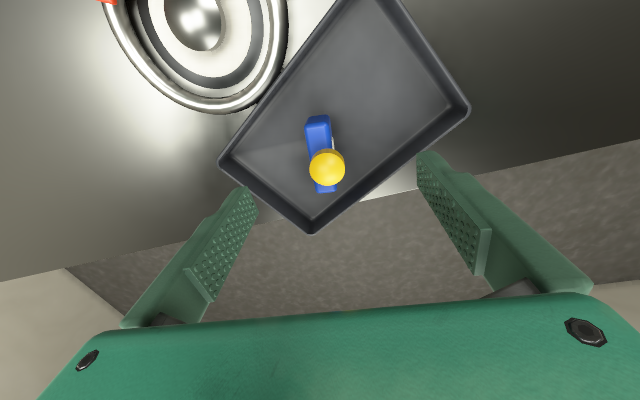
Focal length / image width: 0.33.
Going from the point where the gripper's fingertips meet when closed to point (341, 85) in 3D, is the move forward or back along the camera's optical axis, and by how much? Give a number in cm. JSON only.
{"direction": "forward", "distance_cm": 4.1}

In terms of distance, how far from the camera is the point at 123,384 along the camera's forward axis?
0.146ft

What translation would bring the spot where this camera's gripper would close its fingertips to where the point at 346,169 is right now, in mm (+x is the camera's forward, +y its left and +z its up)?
(80, -20, 21)

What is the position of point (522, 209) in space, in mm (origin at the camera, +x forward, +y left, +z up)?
(1086, -958, -45)

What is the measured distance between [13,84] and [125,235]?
176mm

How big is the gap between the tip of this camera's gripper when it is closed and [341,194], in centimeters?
9.7

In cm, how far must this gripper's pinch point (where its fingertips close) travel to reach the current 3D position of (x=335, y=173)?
3.2

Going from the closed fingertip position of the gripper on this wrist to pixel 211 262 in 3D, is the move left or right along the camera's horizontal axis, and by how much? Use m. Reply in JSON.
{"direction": "left", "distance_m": 0.055}

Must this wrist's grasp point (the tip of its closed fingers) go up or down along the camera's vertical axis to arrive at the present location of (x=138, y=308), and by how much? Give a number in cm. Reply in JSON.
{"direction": "down", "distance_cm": 4.6}

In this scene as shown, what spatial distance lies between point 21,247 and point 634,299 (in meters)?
2.31

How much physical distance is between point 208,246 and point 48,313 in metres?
2.18

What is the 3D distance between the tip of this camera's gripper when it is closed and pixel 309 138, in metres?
0.05

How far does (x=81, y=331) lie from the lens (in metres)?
1.53

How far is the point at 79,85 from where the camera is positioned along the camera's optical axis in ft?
0.66

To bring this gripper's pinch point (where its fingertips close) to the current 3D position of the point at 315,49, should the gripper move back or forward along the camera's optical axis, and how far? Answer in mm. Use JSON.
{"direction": "forward", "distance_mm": 29}

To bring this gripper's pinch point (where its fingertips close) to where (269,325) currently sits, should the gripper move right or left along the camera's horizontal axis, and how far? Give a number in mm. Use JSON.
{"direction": "left", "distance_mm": 17}

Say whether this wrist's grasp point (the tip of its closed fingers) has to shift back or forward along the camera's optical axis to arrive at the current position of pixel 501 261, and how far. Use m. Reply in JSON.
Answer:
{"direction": "back", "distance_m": 0.076}

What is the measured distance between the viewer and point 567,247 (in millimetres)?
1189

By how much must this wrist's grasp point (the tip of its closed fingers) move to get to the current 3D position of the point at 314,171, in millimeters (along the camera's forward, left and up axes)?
(31, 11, 13)

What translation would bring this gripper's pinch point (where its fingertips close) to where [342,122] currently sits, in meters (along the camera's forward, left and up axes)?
(0.057, -0.014, 0.059)
